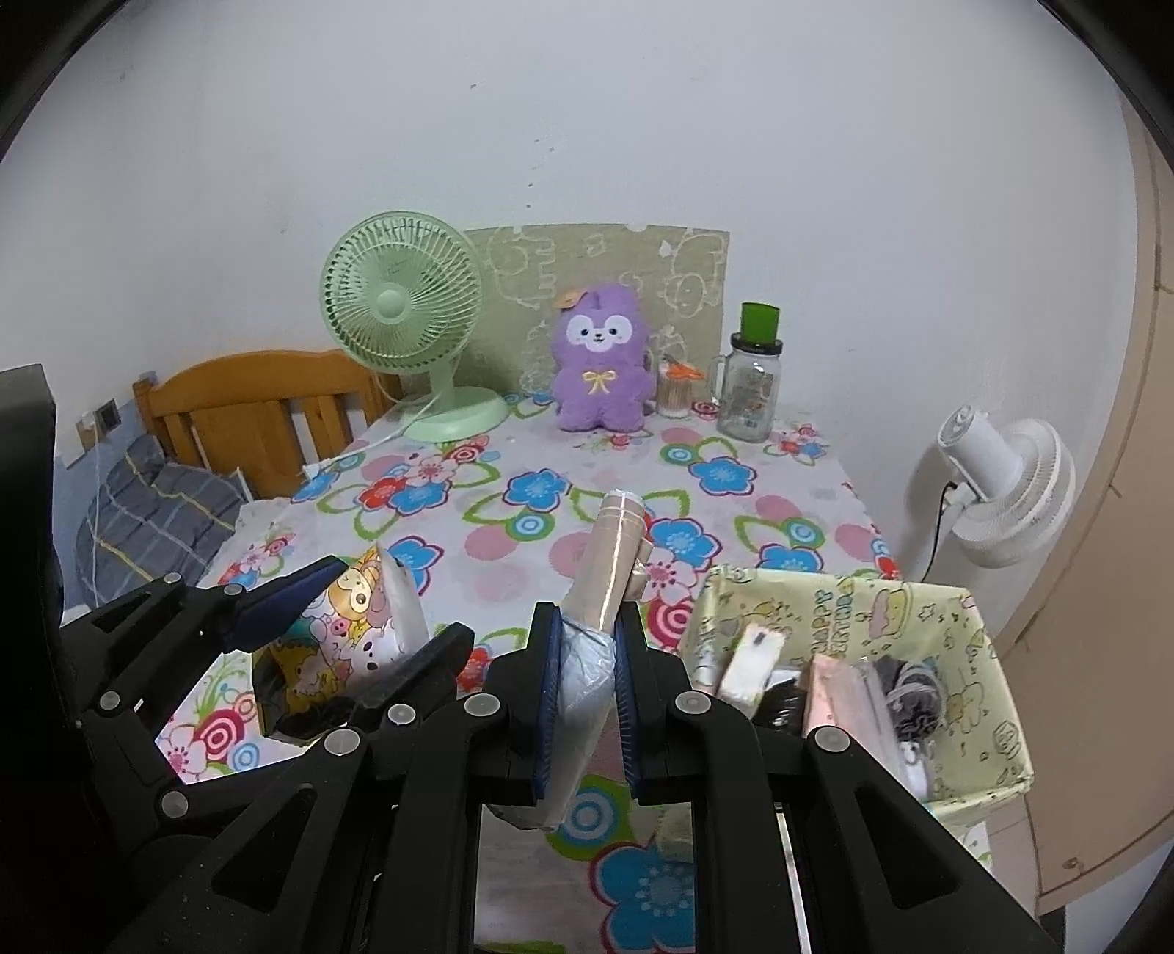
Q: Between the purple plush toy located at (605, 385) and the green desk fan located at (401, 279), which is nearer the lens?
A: the green desk fan
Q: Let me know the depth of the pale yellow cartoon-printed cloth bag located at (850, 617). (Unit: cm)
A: 24.8cm
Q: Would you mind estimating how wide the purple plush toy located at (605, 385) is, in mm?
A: 125mm
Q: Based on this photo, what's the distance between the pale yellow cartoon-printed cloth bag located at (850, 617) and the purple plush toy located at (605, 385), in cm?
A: 43.8cm
